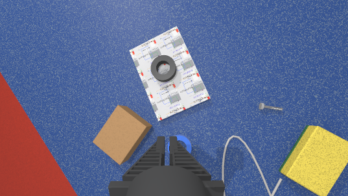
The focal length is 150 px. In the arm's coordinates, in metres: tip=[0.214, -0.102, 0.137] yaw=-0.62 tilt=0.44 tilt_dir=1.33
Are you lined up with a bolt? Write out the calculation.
Bolt: at (262, 106)
Spot straight below the gripper: (180, 130)
Offset right in the picture ≈ 0.177 m
Offset up in the picture ≈ 0.055 m
Picture right, in the arm's axes = (cos(yaw), sin(yaw)) = (cos(-0.62), sin(-0.62)) = (0.814, -0.581)
Picture up, in the arm's axes = (-sin(yaw), cos(yaw)) = (0.581, 0.814)
Move = offset right × picture right + offset up × picture up = 0.177 × (0.814, -0.581) + 0.055 × (0.581, 0.814) = (0.176, -0.058) m
Target = tip + move = (0.214, -0.102) + (0.176, -0.058) = (0.390, -0.160) m
Distance to move = √(0.176² + (-0.058)²) = 0.185 m
Lined up (within 0.02 m)? 0.185 ≥ 0.02, so no
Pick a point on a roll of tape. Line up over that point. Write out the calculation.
Roll of tape: at (159, 63)
Spot straight below the gripper: (180, 130)
Offset right in the picture ≈ -0.046 m
Offset up in the picture ≈ 0.155 m
Picture right, in the arm's axes = (cos(yaw), sin(yaw)) = (cos(-0.62), sin(-0.62)) = (0.814, -0.581)
Picture up, in the arm's axes = (-sin(yaw), cos(yaw)) = (0.581, 0.814)
Move = offset right × picture right + offset up × picture up = -0.046 × (0.814, -0.581) + 0.155 × (0.581, 0.814) = (0.053, 0.153) m
Target = tip + move = (0.214, -0.102) + (0.053, 0.153) = (0.267, 0.051) m
Distance to move = √(0.053² + 0.153²) = 0.162 m
Lined up to begin with (within 0.02 m)? 0.162 ≥ 0.02, so no
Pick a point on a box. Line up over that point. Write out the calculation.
Box: at (121, 133)
Spot straight below the gripper: (180, 130)
Offset right in the picture ≈ -0.122 m
Offset up in the picture ≈ -0.006 m
Picture right, in the arm's axes = (cos(yaw), sin(yaw)) = (cos(-0.62), sin(-0.62)) = (0.814, -0.581)
Picture up, in the arm's axes = (-sin(yaw), cos(yaw)) = (0.581, 0.814)
Move = offset right × picture right + offset up × picture up = -0.122 × (0.814, -0.581) + (-0.006) × (0.581, 0.814) = (-0.103, 0.066) m
Target = tip + move = (0.214, -0.102) + (-0.103, 0.066) = (0.111, -0.036) m
Distance to move = √((-0.103)² + 0.066²) = 0.122 m
Lined up to begin with (within 0.02 m)? 0.122 ≥ 0.02, so no
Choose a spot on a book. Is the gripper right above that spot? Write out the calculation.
Book: at (183, 81)
Spot straight below the gripper: (180, 130)
Offset right in the picture ≈ 0.010 m
Offset up in the picture ≈ 0.114 m
Picture right, in the arm's axes = (cos(yaw), sin(yaw)) = (cos(-0.62), sin(-0.62)) = (0.814, -0.581)
Picture up, in the arm's axes = (-sin(yaw), cos(yaw)) = (0.581, 0.814)
Move = offset right × picture right + offset up × picture up = 0.010 × (0.814, -0.581) + 0.114 × (0.581, 0.814) = (0.074, 0.087) m
Target = tip + move = (0.214, -0.102) + (0.074, 0.087) = (0.288, -0.015) m
Distance to move = √(0.074² + 0.087²) = 0.114 m
Lined up (within 0.02 m)? 0.114 ≥ 0.02, so no
